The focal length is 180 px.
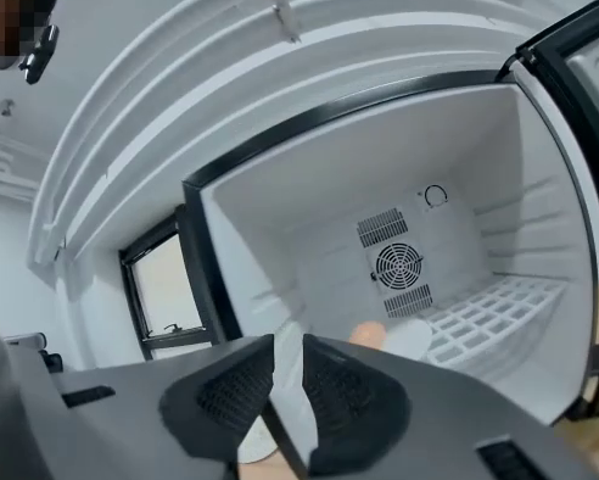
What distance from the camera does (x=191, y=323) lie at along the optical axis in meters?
1.112

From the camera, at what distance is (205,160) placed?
2.761ft

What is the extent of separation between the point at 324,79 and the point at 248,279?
993 mm

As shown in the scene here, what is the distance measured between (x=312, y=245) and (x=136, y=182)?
1.296 m

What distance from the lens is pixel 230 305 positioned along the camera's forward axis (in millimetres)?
142

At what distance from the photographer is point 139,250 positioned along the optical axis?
1.236 metres

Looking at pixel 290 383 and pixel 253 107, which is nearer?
pixel 290 383

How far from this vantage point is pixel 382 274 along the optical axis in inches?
12.08

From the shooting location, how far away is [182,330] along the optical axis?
1.118 m

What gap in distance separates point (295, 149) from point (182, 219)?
49.39 inches

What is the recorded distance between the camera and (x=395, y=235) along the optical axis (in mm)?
311

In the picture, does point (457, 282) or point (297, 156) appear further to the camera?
point (457, 282)

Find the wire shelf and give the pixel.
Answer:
(498,308)

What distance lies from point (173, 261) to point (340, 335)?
1.318m

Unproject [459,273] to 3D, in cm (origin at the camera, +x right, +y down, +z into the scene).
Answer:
(29.6, 5.9, 27.6)

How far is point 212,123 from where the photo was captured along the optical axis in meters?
0.834

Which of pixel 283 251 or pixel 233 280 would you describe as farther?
pixel 283 251

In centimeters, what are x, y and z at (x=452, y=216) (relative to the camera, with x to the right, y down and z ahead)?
(28.4, -4.5, 28.7)
